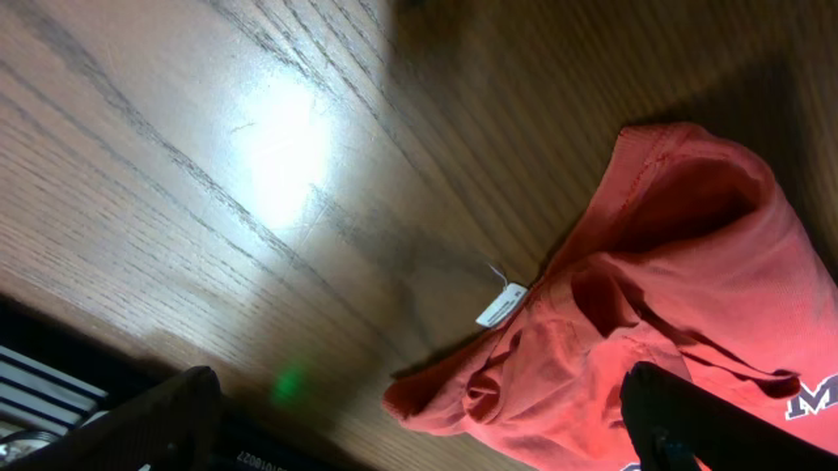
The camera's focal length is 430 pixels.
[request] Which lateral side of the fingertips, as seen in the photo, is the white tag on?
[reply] Right
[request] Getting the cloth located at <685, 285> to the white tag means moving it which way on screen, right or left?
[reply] Left
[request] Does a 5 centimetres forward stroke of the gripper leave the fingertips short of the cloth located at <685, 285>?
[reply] Yes
